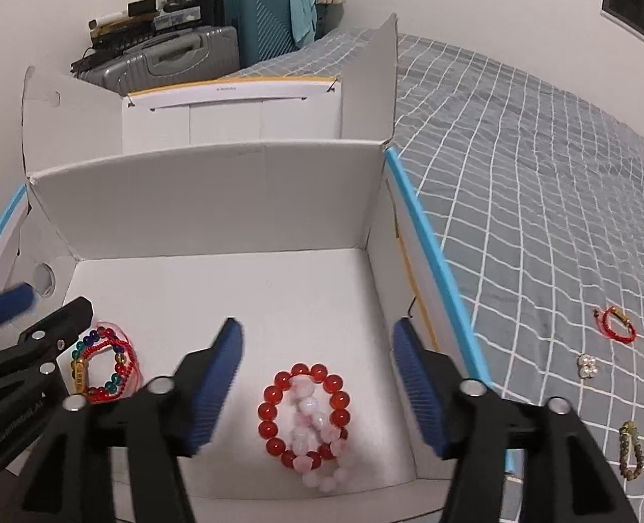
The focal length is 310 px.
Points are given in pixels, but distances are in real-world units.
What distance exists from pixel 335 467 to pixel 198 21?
1.023m

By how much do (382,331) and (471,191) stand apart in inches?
10.51

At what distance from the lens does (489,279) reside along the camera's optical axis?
298 millimetres

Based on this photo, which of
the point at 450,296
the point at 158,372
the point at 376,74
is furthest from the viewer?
the point at 376,74

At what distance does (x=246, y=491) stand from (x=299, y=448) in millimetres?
52

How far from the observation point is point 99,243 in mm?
269

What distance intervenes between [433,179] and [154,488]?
17.81 inches

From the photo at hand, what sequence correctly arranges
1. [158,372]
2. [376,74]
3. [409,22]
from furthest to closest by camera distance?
[409,22]
[376,74]
[158,372]

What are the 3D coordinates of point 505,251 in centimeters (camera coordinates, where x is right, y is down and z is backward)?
(21.7, -1.0, -32.7)

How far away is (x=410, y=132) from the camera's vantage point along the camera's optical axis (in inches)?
20.83

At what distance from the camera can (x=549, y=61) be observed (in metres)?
0.696

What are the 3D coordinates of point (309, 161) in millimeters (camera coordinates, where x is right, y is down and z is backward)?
(-10, -77, -233)

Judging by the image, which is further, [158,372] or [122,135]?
[122,135]

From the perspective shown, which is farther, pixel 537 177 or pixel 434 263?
pixel 537 177

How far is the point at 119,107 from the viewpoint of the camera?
0.370 metres

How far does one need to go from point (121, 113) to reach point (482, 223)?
1.796 feet

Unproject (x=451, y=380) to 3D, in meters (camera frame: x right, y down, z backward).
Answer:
(0.037, 0.034, -0.080)

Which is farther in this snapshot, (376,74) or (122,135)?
(122,135)

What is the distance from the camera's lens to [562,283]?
299mm

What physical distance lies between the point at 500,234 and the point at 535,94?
75.6 centimetres

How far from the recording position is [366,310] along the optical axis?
0.894ft

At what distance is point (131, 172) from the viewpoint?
21.6cm

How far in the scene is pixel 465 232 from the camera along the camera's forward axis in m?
0.343
